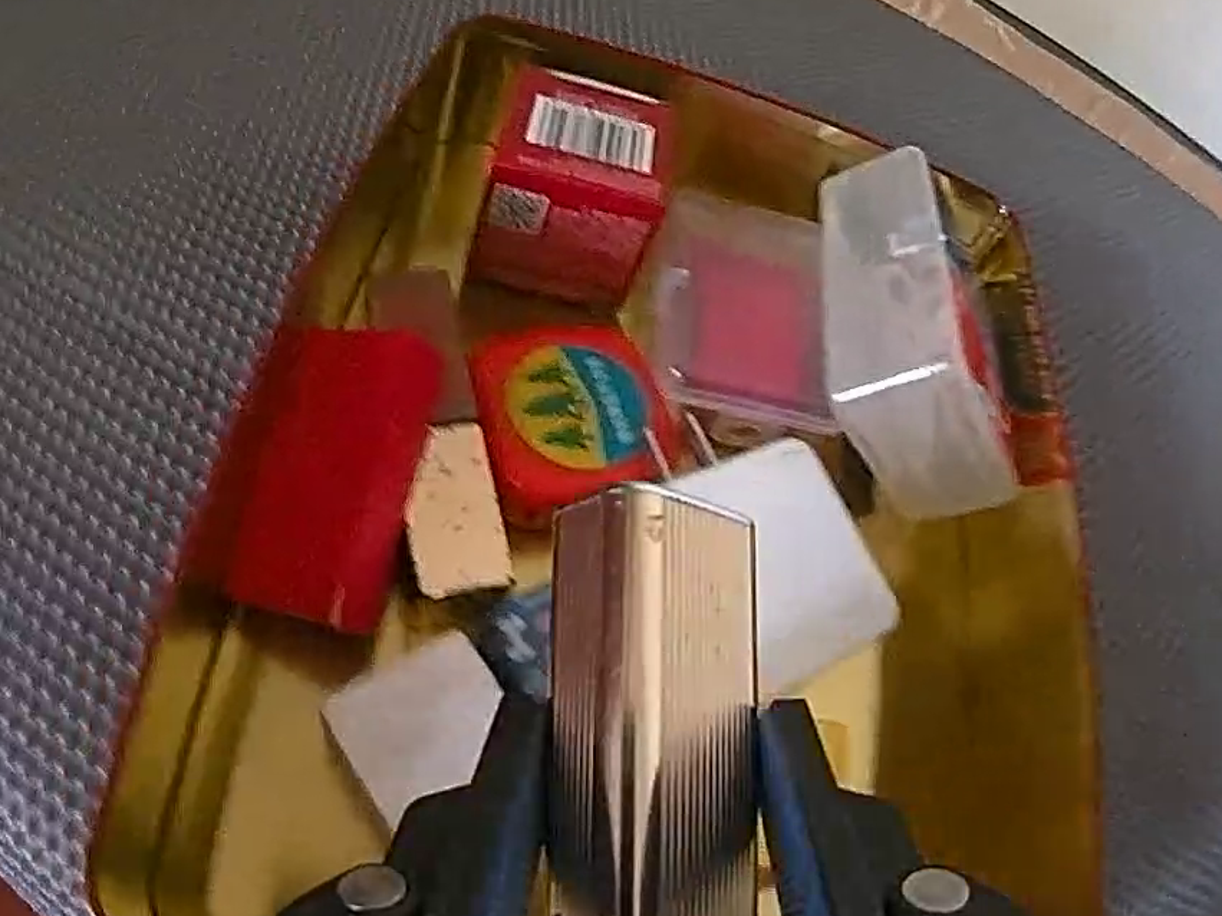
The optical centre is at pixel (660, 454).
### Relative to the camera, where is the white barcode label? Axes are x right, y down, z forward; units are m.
-0.016, -0.088, 0.213

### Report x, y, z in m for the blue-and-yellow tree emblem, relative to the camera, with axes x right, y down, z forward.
-0.019, -0.015, 0.206

